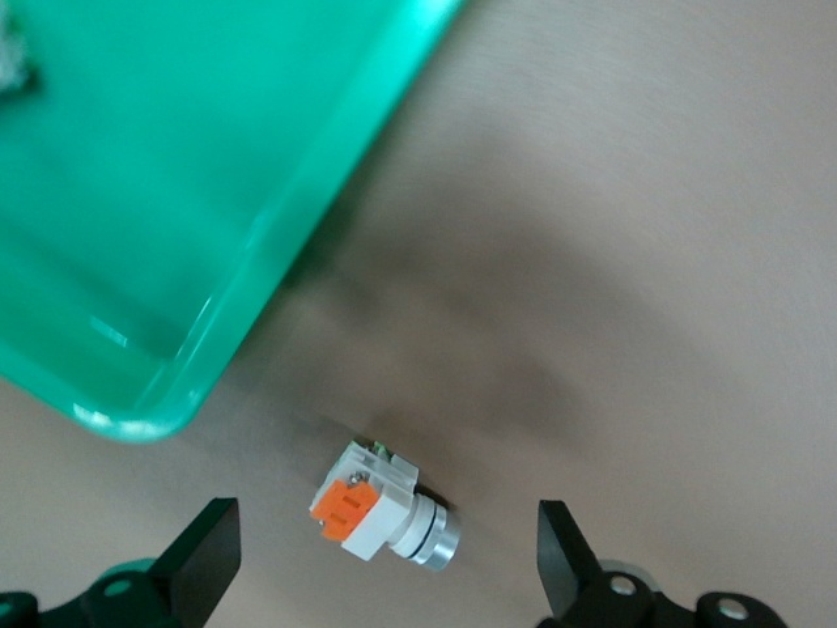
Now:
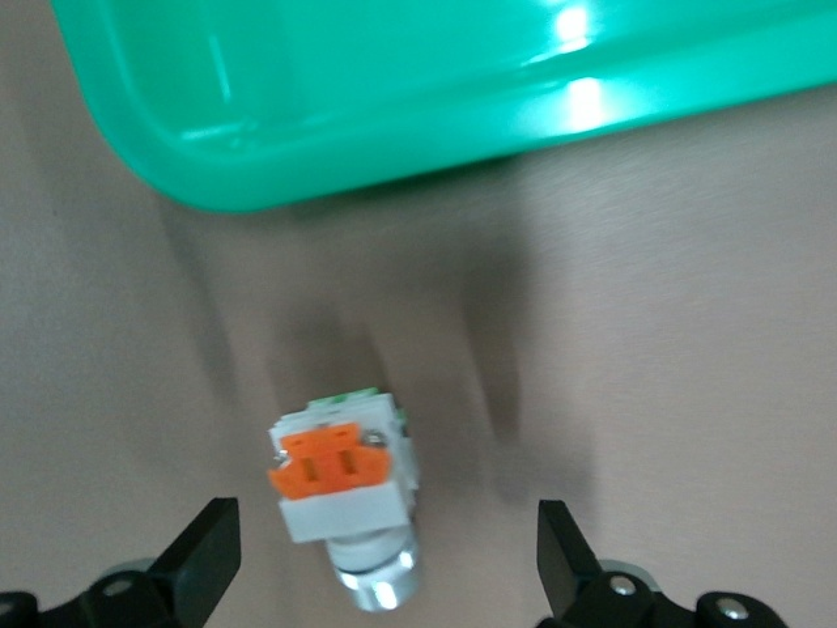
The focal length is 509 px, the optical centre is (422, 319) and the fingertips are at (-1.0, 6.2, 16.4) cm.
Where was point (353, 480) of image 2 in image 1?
[363, 508]
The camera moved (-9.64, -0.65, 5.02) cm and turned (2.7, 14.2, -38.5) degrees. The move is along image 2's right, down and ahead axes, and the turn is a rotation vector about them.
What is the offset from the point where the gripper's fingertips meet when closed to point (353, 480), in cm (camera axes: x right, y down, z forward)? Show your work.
In image 1: (363, 508)
Lens distortion: small
Without the rotation = (363, 508) rotated by (-2.7, -14.2, 38.5) degrees = (107, 422)
Parallax in x = 107 - 353 = -246 px
Pixels from centre = 107 - 422 = -315 px
Depth = (focal length * move right - pixels from centre * move ahead) / parallax = (509 * (-9.64) - (-315) * 5.02) / (-246) = (-4906.76 - (-1581.3)) / (-246) = -3325.46 / (-246) = 13.5 cm
Right of the camera = (x - centre x) * depth / focal length = (353 - 422) * 13.5 / 509 = -1.8 cm
Down from the camera = (y - centre y) * depth / focal length = (480 - 319) * 13.5 / 509 = 4.3 cm
Offset = (right, down, depth) - fingertips = (-1.8, 4.3, 13.5) - (-1.0, 6.2, 16.4) = (-0.8, -1.9, -2.9) cm
Between the fingers? no
